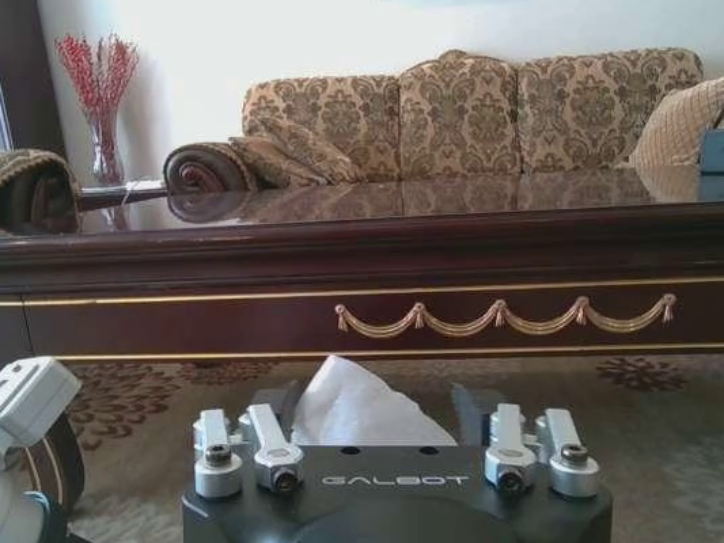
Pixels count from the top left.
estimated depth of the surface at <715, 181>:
34.8 in
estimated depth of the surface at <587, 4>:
98.3 in
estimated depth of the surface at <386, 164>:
95.6 in
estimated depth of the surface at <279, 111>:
96.7 in
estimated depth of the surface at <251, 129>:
97.6 in
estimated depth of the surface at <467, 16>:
101.1 in
